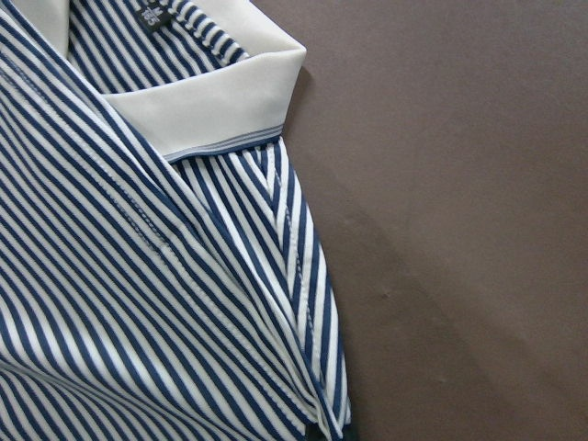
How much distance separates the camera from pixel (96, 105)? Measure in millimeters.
about 199 millimeters

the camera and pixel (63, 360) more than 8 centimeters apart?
yep

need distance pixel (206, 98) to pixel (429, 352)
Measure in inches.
about 5.7 inches

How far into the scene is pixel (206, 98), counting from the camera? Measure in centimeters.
about 19.4 centimeters

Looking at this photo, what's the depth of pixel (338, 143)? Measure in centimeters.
about 19.0 centimeters

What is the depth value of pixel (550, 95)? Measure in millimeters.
about 180 millimeters

